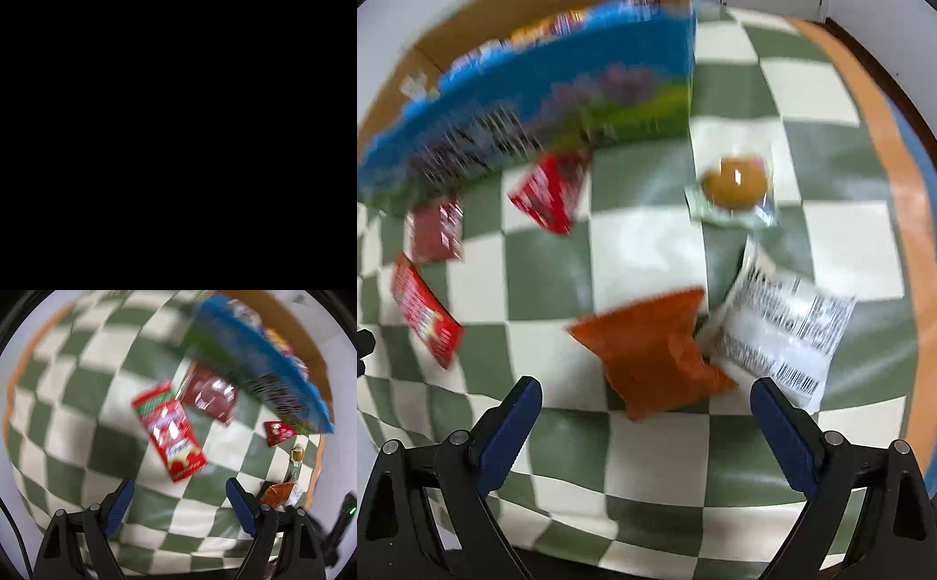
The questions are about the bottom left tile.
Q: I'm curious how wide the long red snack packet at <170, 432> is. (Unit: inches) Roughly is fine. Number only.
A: 2
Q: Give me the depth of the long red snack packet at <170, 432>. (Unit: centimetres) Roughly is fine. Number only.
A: 18
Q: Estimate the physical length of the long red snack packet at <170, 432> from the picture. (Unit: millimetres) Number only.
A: 127
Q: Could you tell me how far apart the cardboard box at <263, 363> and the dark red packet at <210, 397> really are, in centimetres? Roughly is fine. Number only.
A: 9
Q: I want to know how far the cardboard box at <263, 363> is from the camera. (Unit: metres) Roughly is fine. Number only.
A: 0.12
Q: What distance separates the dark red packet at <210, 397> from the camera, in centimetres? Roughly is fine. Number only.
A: 18
